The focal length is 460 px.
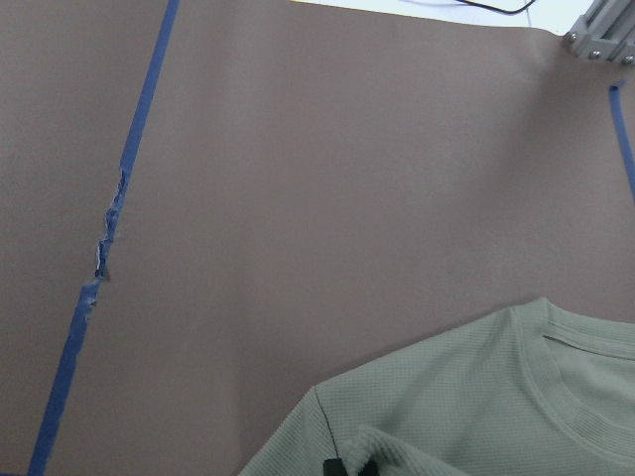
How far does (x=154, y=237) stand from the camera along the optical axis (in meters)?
0.313

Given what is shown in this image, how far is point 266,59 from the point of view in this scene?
1.277ft

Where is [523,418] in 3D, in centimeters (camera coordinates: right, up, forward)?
(12.6, -11.0, 28.4)

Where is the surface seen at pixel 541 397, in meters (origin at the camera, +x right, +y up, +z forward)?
(0.141, -0.099, 0.291)

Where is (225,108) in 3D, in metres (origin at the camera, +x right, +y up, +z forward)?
(-0.073, 0.104, 0.364)

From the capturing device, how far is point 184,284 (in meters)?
0.302

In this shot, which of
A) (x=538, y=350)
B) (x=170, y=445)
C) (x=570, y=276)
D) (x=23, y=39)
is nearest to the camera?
(x=170, y=445)

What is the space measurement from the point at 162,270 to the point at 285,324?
0.089m

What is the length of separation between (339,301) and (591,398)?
0.563 feet

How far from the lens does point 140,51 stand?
380 mm

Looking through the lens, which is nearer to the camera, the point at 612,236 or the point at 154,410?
the point at 154,410

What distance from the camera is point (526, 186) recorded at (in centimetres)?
36.0

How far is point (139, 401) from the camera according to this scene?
269 mm

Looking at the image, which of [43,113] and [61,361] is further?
[43,113]

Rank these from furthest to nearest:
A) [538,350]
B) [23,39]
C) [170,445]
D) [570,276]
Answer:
[23,39] > [570,276] > [538,350] > [170,445]

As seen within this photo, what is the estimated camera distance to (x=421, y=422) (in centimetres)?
27.7

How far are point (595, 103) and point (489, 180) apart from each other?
0.142 m

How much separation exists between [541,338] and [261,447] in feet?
0.637

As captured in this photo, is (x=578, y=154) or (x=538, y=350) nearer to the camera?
(x=538, y=350)

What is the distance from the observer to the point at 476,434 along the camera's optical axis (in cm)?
27.7

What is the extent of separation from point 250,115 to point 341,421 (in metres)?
0.235

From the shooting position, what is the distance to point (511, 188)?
0.358 m

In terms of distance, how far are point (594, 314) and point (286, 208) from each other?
0.228 meters
